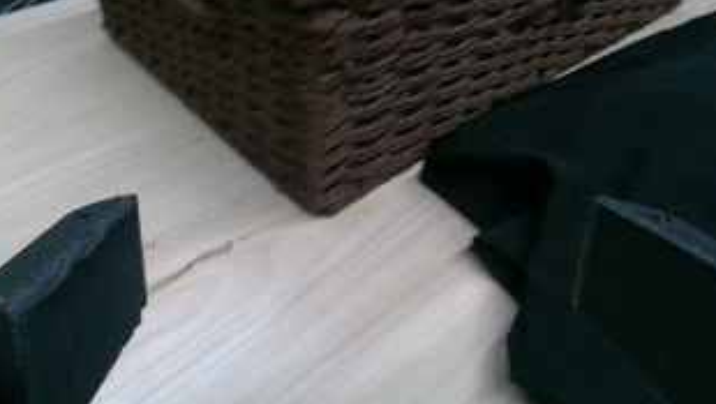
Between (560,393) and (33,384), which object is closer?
(33,384)

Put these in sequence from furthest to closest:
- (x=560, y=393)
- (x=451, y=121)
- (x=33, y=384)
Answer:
(x=451, y=121) → (x=560, y=393) → (x=33, y=384)

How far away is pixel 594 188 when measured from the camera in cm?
23.9

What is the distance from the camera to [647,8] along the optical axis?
0.381m

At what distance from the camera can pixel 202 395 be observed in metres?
0.189

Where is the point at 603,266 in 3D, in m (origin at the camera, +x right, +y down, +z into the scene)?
(0.043, 0.011, 0.091)

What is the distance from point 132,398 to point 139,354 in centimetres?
1.8

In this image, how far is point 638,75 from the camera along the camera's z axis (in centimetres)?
28.2

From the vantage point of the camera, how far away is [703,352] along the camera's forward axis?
7.4cm

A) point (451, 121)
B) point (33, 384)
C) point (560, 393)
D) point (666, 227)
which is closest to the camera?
point (33, 384)

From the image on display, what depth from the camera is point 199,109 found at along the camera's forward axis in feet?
0.975

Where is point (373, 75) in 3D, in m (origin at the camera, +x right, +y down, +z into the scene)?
(0.006, -0.053, 0.209)

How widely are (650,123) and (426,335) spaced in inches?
6.16

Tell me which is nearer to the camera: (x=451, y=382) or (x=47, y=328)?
(x=47, y=328)

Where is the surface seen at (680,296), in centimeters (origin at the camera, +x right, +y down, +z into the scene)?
(4.6, 1.4, 7.7)

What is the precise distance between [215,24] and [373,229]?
0.125 meters

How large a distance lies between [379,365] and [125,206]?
141 mm

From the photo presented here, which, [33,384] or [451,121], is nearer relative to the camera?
[33,384]

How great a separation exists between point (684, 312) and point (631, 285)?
0.033ft

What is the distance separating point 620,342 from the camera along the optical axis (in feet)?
0.292

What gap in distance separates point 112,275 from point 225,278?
15.0cm

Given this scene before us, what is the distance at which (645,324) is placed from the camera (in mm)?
84

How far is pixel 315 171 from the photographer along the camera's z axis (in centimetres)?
22.8
